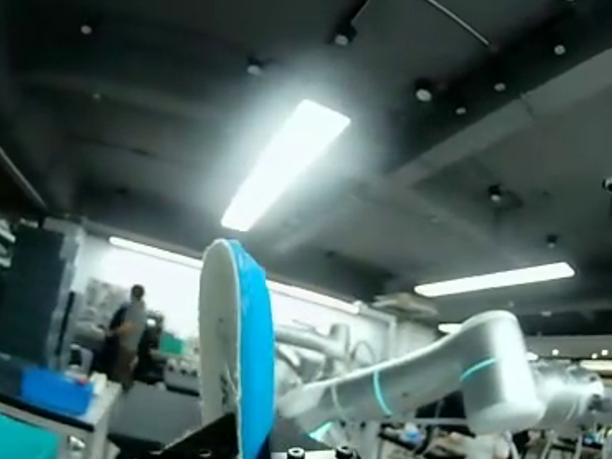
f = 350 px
- What's the straight distance from the spot at pixel (111, 52) over to the spot at pixel (101, 212)? Give it in m. Number only.
= 2.74
- Say the depth of the spot at pixel (447, 225). Give it in m. Number only.
= 3.41
- Could you tell me how far apart the spot at pixel (507, 177) and the spot at pixel (164, 246) really are? Give it in m. Number only.
= 4.10
- Which is at a greater distance from the camera, the spot at pixel (507, 177) or the spot at pixel (101, 212)?
= spot at pixel (101, 212)
